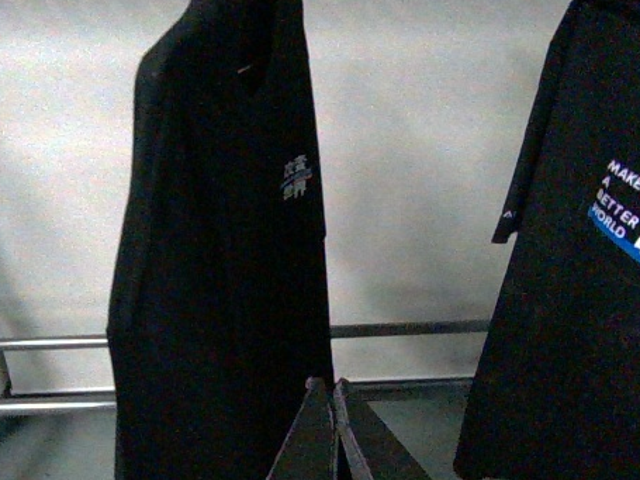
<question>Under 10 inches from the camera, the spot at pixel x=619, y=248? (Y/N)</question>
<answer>N.</answer>
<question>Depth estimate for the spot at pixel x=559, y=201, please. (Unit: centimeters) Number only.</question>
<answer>67.2</answer>
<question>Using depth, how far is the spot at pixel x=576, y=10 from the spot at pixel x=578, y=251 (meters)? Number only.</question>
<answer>0.259</answer>
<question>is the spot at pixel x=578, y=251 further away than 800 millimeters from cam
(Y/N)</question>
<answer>N.</answer>
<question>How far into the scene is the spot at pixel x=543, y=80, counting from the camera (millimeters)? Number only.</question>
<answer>634</answer>
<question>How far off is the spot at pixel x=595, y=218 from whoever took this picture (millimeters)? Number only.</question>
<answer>643</answer>
